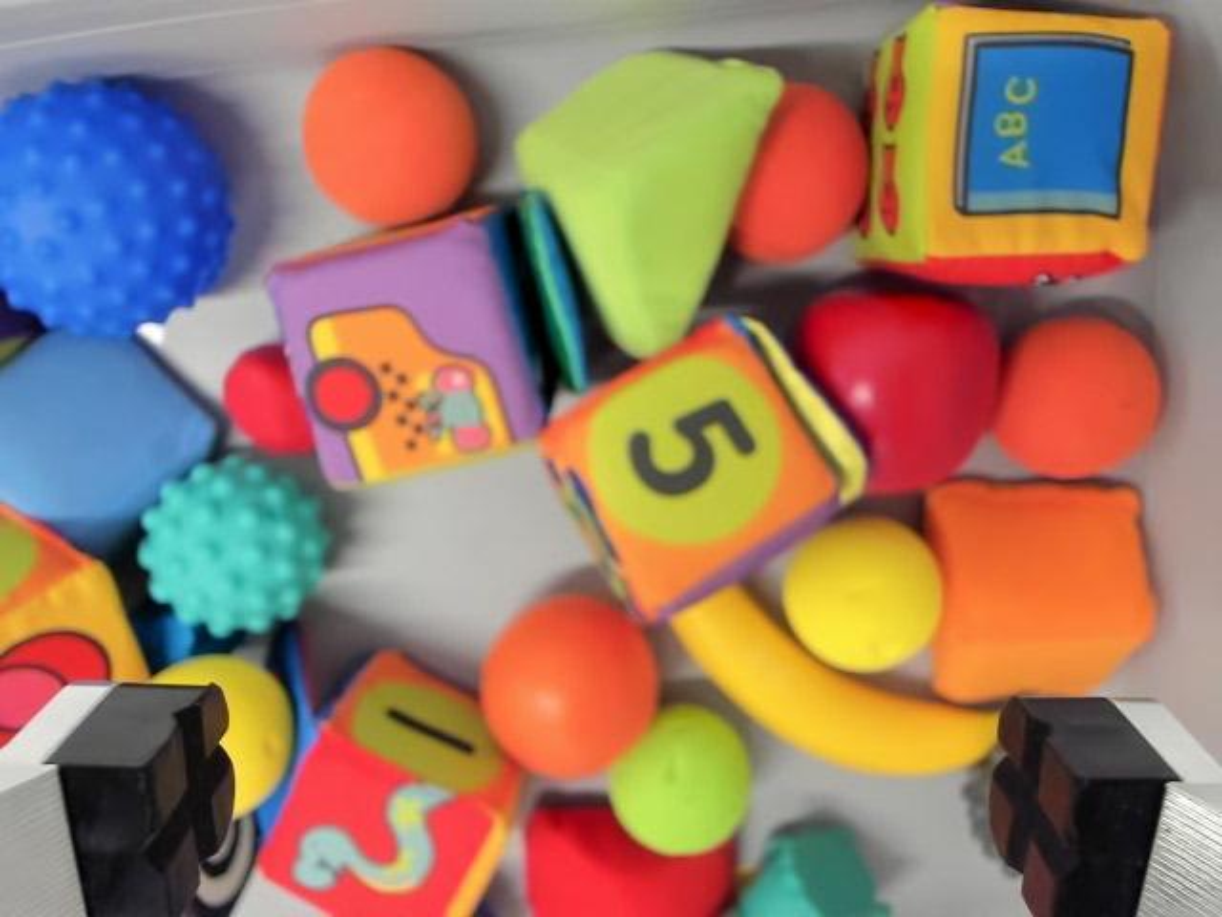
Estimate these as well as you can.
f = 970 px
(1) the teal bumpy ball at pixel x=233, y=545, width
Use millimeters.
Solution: 68 mm.
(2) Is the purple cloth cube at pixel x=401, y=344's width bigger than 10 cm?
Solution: No.
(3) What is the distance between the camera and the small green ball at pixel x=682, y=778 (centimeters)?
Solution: 39.0 cm.
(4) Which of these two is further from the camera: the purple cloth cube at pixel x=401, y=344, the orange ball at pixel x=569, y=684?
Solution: The orange ball.
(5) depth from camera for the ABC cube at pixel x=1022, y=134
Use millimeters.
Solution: 304 mm.
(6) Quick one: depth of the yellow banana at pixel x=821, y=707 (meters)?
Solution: 0.402 m.
